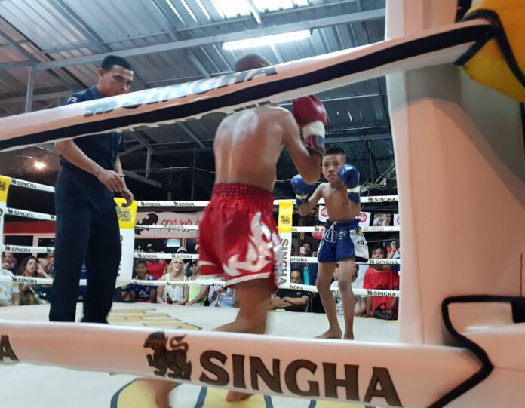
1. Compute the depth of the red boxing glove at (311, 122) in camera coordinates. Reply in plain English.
Along the camera's viewing axis, the red boxing glove at (311, 122) is 2.85 metres out.
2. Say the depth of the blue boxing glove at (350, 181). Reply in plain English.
From where the picture was taken, the blue boxing glove at (350, 181) is about 4.30 metres away.
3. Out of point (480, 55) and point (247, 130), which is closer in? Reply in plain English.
For point (480, 55) versus point (247, 130), closer to the camera is point (480, 55).
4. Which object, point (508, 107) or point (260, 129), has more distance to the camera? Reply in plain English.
Of point (508, 107) and point (260, 129), the one with the larger depth is point (260, 129).
